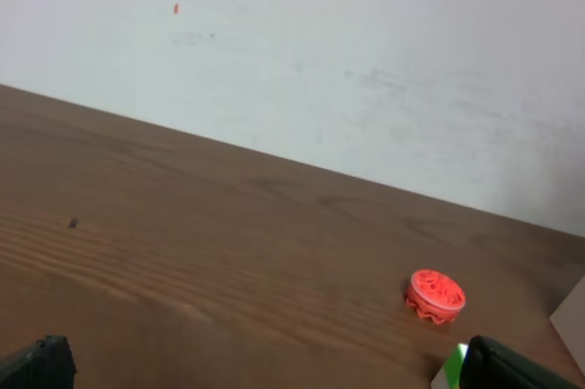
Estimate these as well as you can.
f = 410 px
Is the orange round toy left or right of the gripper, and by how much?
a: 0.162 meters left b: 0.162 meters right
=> b
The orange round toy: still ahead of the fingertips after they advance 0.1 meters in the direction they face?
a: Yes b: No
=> a
